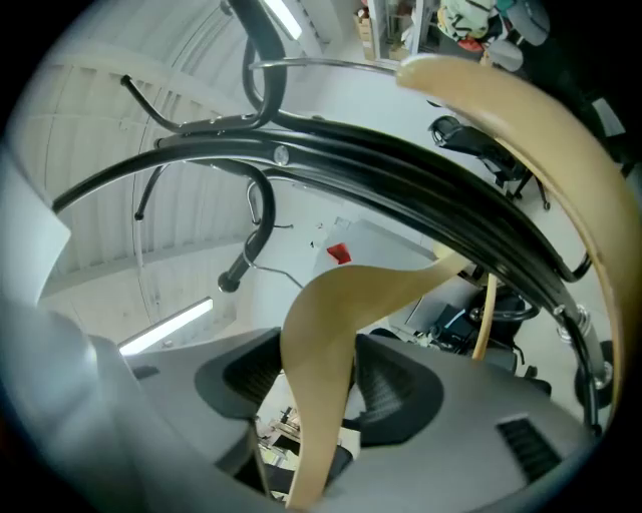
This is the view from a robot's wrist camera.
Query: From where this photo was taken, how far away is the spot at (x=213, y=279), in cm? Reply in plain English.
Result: It's roughly 196.3 cm from the lens.
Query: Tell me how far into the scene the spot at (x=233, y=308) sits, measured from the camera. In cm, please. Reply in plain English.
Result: About 263.0 cm from the camera.
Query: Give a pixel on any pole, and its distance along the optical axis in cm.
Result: (x=401, y=175), 7.6 cm
